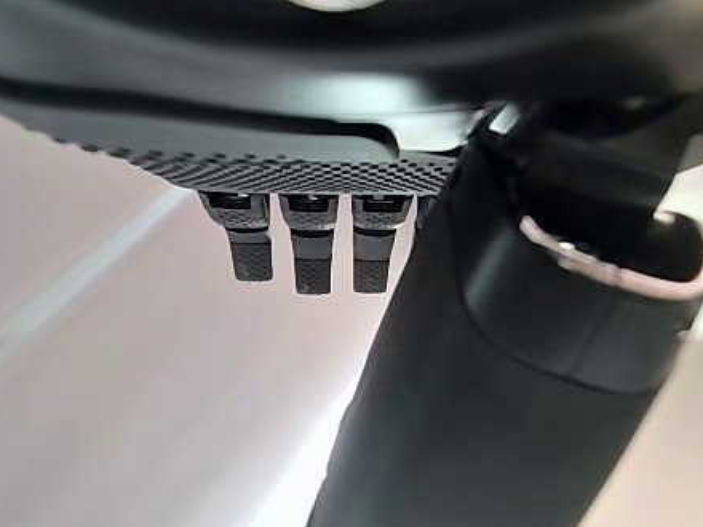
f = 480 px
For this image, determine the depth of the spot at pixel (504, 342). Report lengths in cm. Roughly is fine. The spot at pixel (504, 342) sits about 7cm away.
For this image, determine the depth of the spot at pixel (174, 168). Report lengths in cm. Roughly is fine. The spot at pixel (174, 168) sits about 8cm away.
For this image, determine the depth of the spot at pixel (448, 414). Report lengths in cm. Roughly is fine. The spot at pixel (448, 414) sits about 7cm away.
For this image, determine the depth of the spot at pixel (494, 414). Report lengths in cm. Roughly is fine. The spot at pixel (494, 414) sits about 7cm away.
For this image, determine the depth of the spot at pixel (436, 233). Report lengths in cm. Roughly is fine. The spot at pixel (436, 233) sits about 7cm away.
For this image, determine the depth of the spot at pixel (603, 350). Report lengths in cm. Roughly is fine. The spot at pixel (603, 350) sits about 6cm away.
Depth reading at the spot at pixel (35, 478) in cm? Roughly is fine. It's roughly 58cm from the lens.
